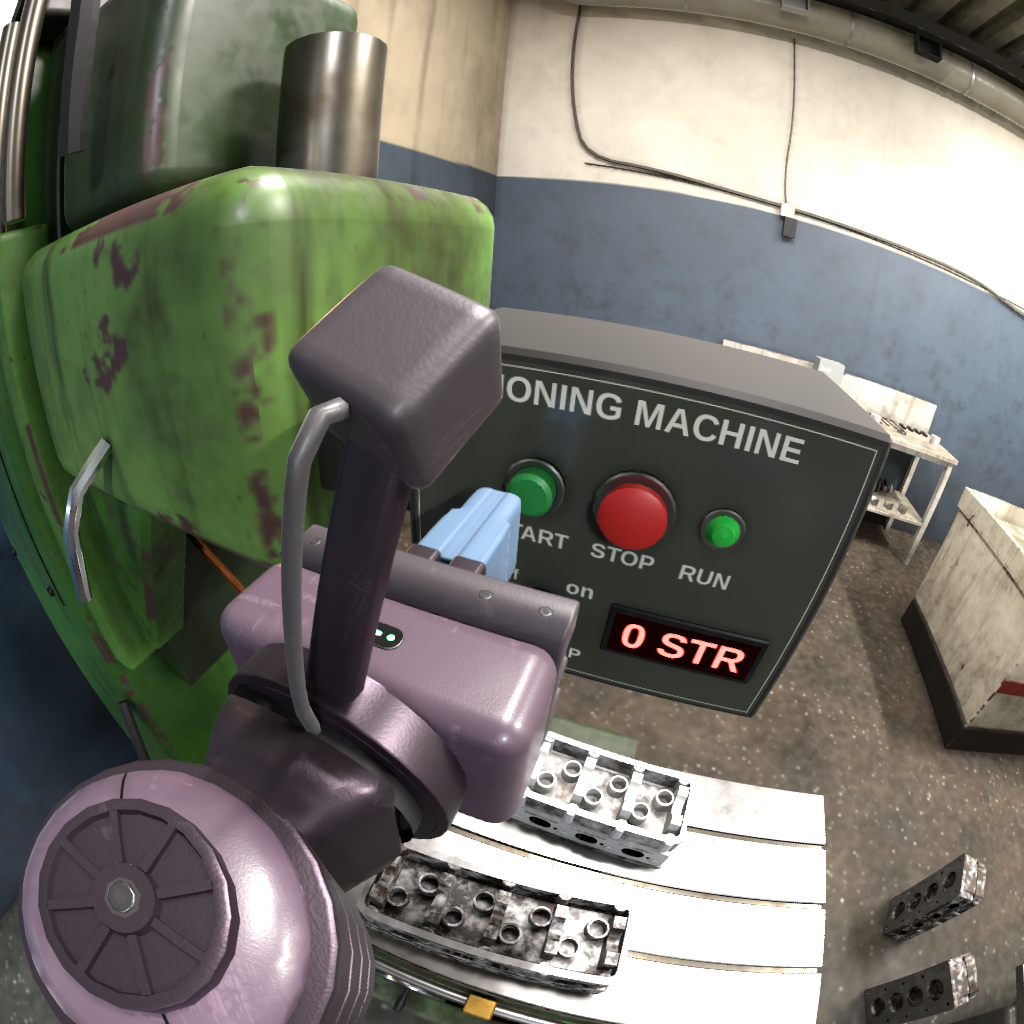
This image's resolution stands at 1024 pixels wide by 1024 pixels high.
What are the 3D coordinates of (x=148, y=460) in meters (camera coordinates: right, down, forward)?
(-0.303, -0.043, 0.327)

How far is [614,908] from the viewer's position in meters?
0.555

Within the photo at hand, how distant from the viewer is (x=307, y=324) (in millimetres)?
276

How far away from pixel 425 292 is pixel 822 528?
0.223 meters

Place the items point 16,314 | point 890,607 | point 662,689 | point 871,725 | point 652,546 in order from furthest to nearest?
point 890,607, point 871,725, point 16,314, point 662,689, point 652,546

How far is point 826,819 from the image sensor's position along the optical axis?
51.38 inches

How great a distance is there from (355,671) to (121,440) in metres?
0.410

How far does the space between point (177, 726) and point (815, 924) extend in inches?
50.53

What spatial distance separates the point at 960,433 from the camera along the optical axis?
2.665 meters

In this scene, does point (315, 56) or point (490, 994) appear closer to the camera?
point (315, 56)

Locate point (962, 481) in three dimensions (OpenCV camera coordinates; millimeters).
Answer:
(3707, -251, 2806)

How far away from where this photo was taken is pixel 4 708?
77.2 cm

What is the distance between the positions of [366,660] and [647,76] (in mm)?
3899

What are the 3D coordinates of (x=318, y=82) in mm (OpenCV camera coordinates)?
(-164, -363, 277)

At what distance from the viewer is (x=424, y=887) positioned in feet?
1.956

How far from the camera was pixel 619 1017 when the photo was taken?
45.3 centimetres

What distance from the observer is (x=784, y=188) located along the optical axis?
2432 millimetres

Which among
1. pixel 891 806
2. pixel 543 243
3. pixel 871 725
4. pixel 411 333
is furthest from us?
pixel 543 243

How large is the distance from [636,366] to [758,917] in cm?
96.0

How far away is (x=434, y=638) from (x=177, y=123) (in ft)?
1.541

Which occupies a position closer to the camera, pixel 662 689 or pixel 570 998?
pixel 662 689

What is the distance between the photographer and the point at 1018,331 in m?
2.090

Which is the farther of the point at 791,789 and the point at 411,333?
the point at 791,789
